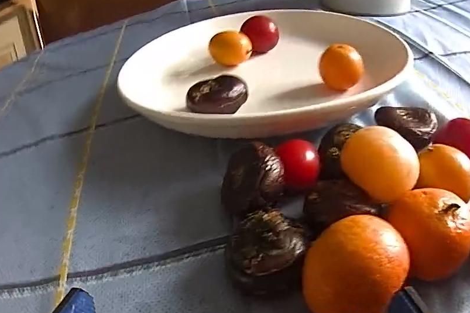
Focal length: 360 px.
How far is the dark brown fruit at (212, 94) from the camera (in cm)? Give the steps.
Actual size ≈ 4.6 cm
Endpoints: (187, 94), (247, 94)
Size in the image = 247 − 187 = 60 px
Distance = focal length × actual size ÷ size in the image = 360 × 4.6 ÷ 60 = 27.6 cm
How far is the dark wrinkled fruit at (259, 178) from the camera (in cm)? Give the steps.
Actual size ≈ 3.4 cm
Endpoints: (223, 178), (284, 178)
Size in the image = 284 − 223 = 61 px
Distance = focal length × actual size ÷ size in the image = 360 × 3.4 ÷ 61 = 20.1 cm
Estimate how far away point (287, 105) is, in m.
0.276
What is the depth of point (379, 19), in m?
0.431
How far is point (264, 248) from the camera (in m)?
0.157
